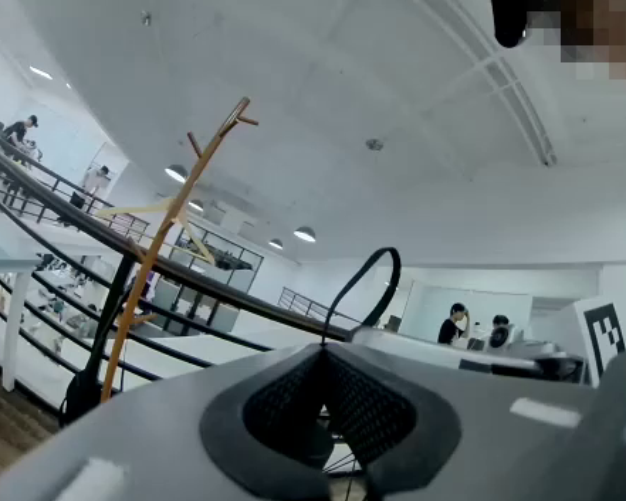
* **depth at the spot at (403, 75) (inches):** 72
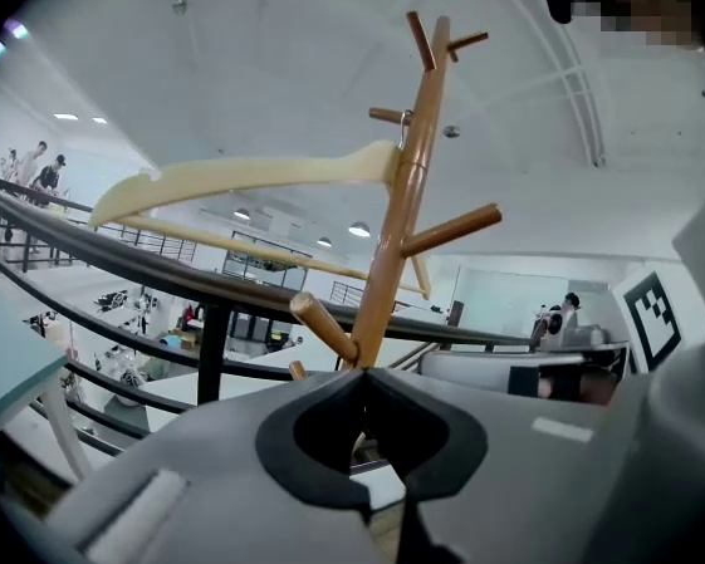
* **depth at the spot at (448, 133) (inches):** 63
